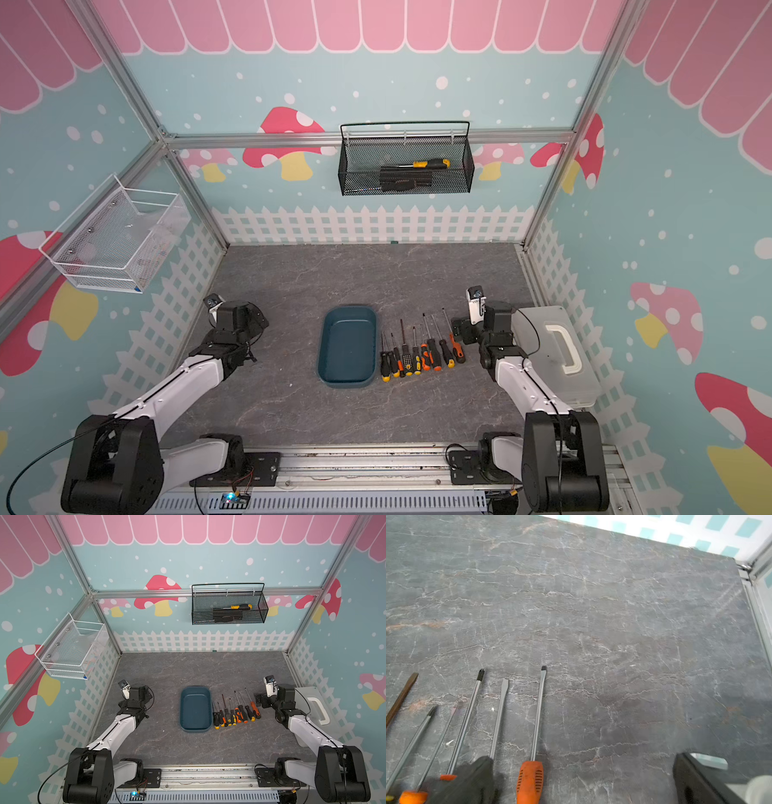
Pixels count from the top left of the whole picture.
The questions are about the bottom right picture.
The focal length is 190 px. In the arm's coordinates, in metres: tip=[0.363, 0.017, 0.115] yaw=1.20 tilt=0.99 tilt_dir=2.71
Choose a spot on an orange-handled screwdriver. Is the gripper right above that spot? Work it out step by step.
Orange-handled screwdriver: at (527, 790)
Where the gripper would land: (572, 774)
Gap right in the picture ≈ -0.038 m
Gap up in the picture ≈ -0.012 m
Picture right, in the arm's axes = (cos(yaw), sin(yaw)) = (cos(1.20), sin(1.20)) = (0.362, 0.932)
Picture up, in the arm's axes = (-sin(yaw), cos(yaw)) = (-0.932, 0.362)
Move = gap right × picture right + gap up × picture up = -0.038 × (0.362, 0.932) + (-0.012) × (-0.932, 0.362) = (-0.003, -0.040) m
Goal = tip + move = (0.363, 0.017) + (-0.003, -0.040) = (0.360, -0.023) m
Distance to move = √((-0.003)² + (-0.040)²) = 0.040 m
Lined up (within 0.02 m)? 0.040 ≥ 0.02, so no
